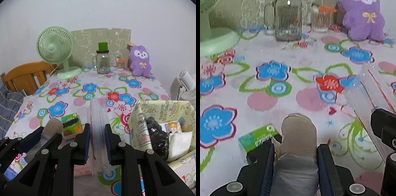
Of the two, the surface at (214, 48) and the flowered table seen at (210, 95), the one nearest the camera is the flowered table seen at (210, 95).
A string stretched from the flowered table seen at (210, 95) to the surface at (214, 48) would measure 19.1 cm.
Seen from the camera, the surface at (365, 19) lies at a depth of 54.2 cm.
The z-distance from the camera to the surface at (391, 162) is 7.1 cm.
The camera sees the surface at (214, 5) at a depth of 41.5 cm.
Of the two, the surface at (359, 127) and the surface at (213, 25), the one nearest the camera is the surface at (359, 127).
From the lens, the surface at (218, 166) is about 25.0 cm away.
